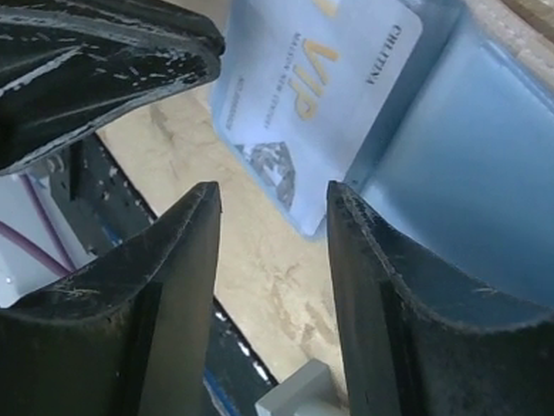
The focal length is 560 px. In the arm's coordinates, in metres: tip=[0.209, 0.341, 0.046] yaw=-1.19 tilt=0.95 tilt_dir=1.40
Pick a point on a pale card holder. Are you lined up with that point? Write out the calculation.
Pale card holder: pixel (509, 159)
Spot straight below the gripper: (322, 170)
Error right in the picture ≈ 0.054 m
Error up in the picture ≈ 0.027 m
Picture right, in the arm's axes = (cos(yaw), sin(yaw)) = (cos(-1.19), sin(-1.19)) = (0.372, -0.928)
Picture up, in the arm's axes = (-sin(yaw), cos(yaw)) = (0.928, 0.372)
Move = error right × picture right + error up × picture up = 0.054 × (0.372, -0.928) + 0.027 × (0.928, 0.372) = (0.045, -0.040) m
Goal = tip + move = (0.209, 0.341) + (0.045, -0.040) = (0.254, 0.301) m
Length of the move = √(0.045² + (-0.040)²) = 0.060 m
Lined up (within 0.02 m)? 0.060 ≥ 0.02, so no
